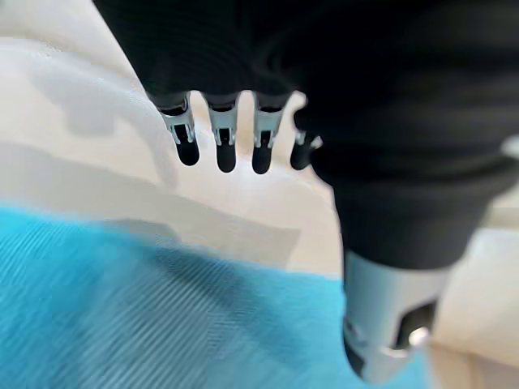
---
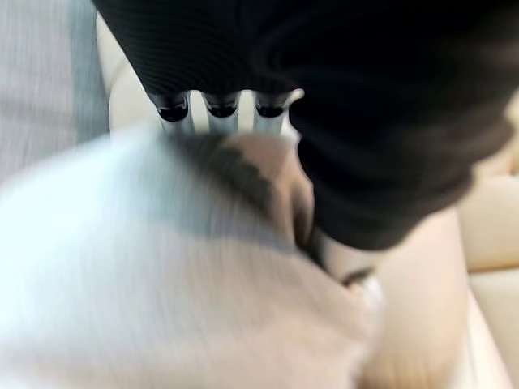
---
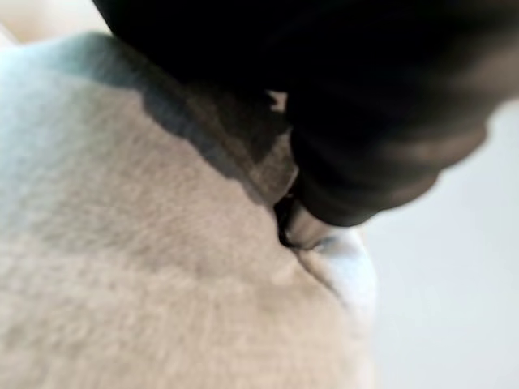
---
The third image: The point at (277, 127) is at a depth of 0.083 metres.
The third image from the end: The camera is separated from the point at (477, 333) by 0.358 metres.
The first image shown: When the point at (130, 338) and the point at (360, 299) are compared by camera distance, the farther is the point at (130, 338).
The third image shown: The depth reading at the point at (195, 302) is 0.068 metres.
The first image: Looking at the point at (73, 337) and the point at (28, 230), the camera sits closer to the point at (73, 337).
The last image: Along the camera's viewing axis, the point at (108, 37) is 0.076 metres out.
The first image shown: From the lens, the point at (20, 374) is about 0.089 metres away.
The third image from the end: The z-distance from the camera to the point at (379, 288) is 0.066 metres.
